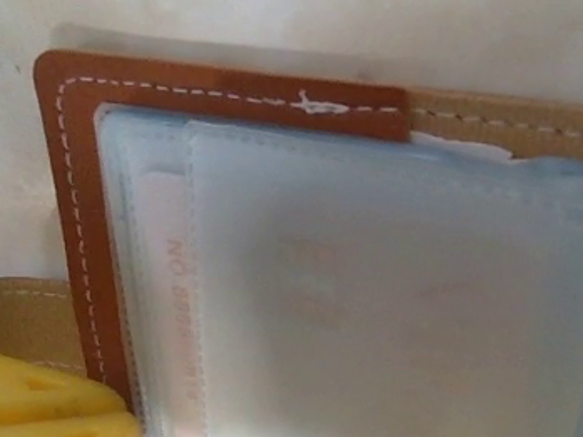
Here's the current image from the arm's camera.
What's the distance between the surface at (187, 90) and the surface at (490, 40), in inches? Digits only.

1.6

What's the distance between the surface at (441, 417) and the surface at (433, 399), in inches? Digits only.

0.1

What's the distance between the surface at (276, 291) and the surface at (463, 162), in inches? Digits only.

1.2

depth of the surface at (463, 162)
Answer in inches. Digits only.

2.9

Determine whether the surface at (490, 40) is located at a distance greater than 2 inches from the camera.

yes

